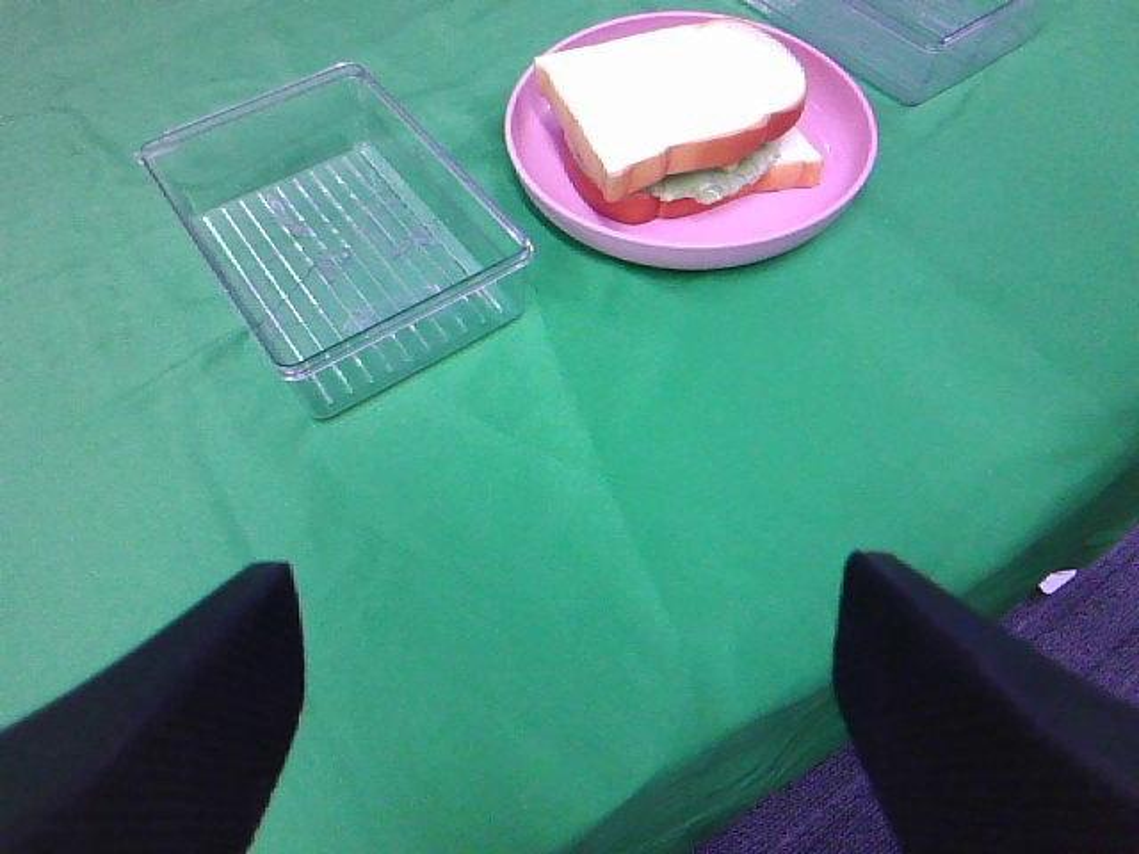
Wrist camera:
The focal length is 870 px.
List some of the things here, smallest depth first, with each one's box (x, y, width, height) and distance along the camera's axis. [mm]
1. sandwich: [534, 18, 290, 206]; 472 mm
2. clear plastic basket: [139, 62, 393, 356]; 489 mm
3. pink plate: [505, 12, 372, 257]; 521 mm

